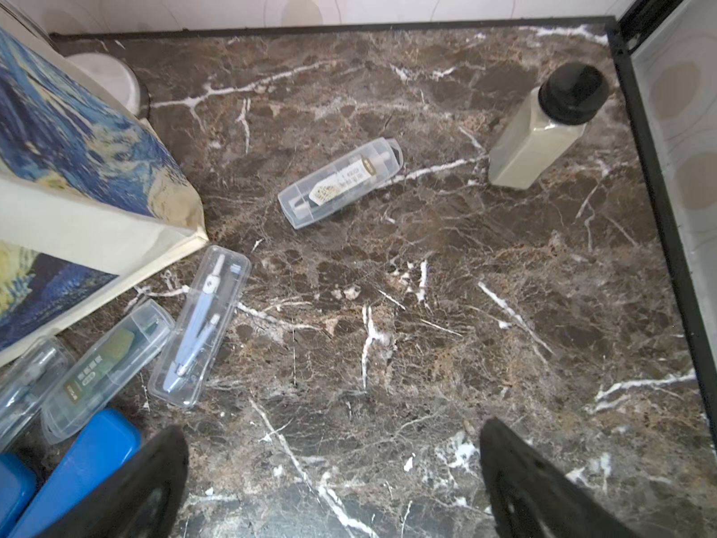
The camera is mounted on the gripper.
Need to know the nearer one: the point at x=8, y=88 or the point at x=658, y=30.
point at x=8, y=88
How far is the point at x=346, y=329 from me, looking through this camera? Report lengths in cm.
29.0
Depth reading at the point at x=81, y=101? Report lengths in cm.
17.0
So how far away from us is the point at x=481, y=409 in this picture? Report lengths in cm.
27.8
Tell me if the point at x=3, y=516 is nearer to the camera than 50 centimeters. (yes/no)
yes
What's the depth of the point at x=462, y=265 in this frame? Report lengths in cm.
31.0
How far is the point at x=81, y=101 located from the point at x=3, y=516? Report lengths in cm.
31.7
